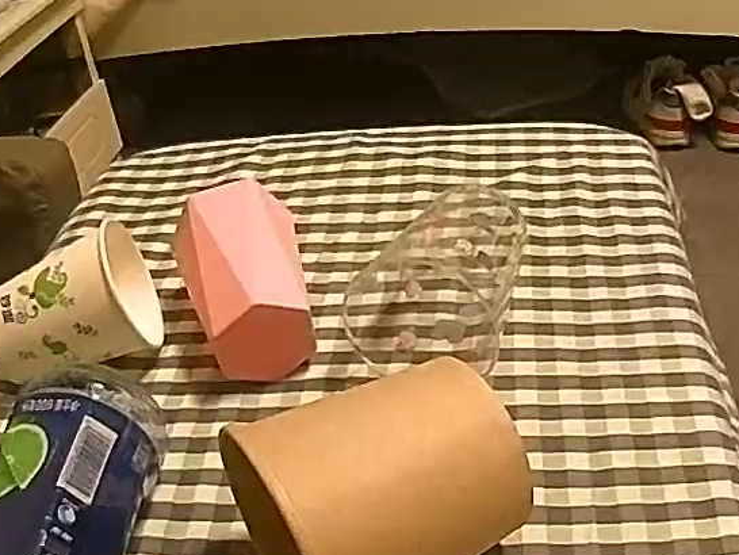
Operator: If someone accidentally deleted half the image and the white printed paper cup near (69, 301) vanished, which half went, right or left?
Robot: left
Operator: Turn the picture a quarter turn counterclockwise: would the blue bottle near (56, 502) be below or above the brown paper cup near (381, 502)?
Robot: below
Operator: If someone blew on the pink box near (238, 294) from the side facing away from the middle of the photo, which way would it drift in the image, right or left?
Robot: right
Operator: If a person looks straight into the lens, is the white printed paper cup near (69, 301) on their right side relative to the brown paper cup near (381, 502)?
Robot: yes
